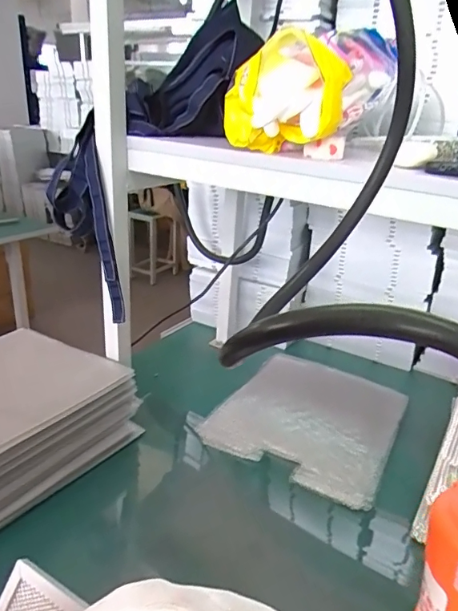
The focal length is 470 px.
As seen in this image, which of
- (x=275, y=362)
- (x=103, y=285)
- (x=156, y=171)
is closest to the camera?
(x=156, y=171)

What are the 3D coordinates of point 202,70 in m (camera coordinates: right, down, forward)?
(-0.035, -0.314, 0.633)

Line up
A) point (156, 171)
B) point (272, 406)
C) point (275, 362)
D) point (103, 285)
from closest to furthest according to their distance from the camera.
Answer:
point (156, 171)
point (103, 285)
point (272, 406)
point (275, 362)

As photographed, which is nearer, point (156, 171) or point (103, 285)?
point (156, 171)

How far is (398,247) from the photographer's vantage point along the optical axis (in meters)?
0.913

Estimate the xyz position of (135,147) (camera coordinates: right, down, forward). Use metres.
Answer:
(-0.129, -0.219, 0.651)

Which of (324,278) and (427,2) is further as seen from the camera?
(324,278)

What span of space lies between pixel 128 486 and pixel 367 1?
3.048ft

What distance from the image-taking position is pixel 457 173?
453 millimetres

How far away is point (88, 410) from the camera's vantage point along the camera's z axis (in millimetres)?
674

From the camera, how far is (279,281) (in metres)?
1.011

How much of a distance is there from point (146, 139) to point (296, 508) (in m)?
1.037

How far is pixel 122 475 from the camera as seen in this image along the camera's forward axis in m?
0.773

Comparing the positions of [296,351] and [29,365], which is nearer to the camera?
[29,365]

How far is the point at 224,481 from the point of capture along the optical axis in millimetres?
1372

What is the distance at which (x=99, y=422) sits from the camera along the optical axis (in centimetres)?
69.8

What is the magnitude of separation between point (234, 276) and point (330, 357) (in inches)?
11.17

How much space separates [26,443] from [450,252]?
77.5 cm

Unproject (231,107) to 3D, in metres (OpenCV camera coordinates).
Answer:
(0.003, -0.226, 0.538)

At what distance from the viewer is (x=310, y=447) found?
2.459ft

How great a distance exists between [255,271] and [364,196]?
0.799 metres

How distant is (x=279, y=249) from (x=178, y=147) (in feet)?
1.293

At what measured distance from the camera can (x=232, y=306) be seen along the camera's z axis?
3.476 feet
